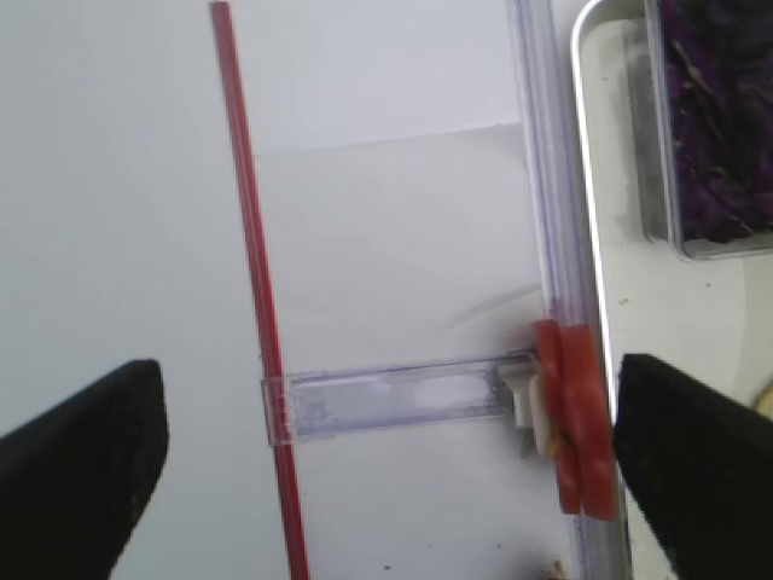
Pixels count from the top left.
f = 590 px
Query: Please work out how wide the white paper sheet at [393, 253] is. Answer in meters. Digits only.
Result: 0.148
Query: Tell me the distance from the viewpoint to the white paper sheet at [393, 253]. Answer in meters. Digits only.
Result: 0.334
